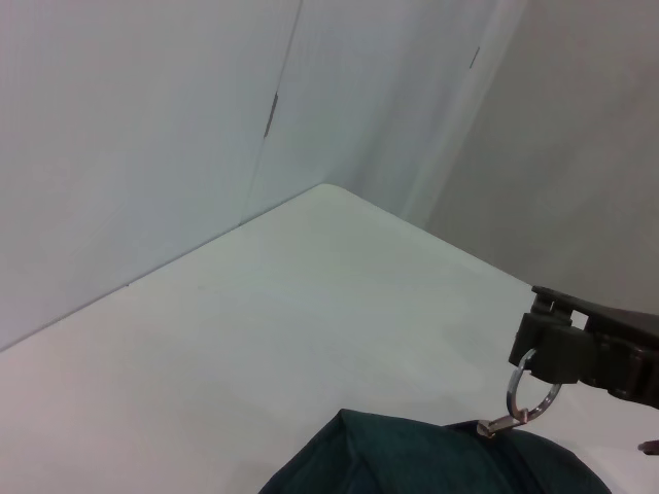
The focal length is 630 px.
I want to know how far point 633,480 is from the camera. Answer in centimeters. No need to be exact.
53 centimeters

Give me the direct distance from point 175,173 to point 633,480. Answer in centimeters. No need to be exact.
46 centimeters

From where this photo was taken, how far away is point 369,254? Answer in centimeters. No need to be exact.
72 centimeters

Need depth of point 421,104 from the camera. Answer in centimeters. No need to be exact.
106 centimeters

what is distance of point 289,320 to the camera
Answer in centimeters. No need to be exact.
57 centimeters

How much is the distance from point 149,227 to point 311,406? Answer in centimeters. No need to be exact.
20 centimeters

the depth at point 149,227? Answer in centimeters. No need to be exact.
52 centimeters

